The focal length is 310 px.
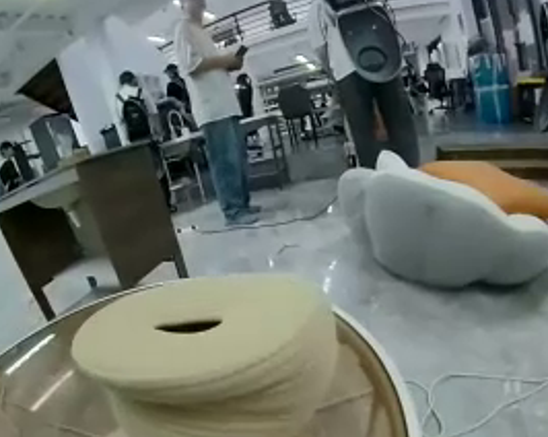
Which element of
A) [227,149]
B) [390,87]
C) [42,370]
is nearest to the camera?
[42,370]

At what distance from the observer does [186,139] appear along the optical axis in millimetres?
3404

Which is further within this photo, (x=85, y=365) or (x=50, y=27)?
(x=50, y=27)

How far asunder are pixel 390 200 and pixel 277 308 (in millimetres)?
1005

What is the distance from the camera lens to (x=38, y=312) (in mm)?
1555

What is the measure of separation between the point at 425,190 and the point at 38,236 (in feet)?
6.015

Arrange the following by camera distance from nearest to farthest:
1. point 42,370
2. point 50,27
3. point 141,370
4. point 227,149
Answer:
point 141,370 < point 42,370 < point 227,149 < point 50,27

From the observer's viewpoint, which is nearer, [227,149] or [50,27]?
[227,149]

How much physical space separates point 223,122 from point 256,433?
2350 millimetres

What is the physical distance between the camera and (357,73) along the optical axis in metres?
1.936

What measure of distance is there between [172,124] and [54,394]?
363.9cm

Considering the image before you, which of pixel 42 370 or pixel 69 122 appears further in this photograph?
pixel 69 122

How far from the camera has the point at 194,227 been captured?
259.4 cm

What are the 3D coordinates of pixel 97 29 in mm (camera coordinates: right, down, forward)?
(-1971, -2498, 3378)

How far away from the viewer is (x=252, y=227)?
7.498ft

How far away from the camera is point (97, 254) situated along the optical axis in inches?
65.51

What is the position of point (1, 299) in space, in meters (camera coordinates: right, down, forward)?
(-1.986, 0.512, 1.659)

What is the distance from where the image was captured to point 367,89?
1965 millimetres

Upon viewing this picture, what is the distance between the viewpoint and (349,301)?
118.7 centimetres

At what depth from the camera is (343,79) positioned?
78.43 inches

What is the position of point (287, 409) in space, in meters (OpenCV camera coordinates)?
(0.015, 0.121, 0.182)

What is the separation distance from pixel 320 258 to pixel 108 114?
373.6 cm

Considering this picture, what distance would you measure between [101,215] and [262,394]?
1109mm
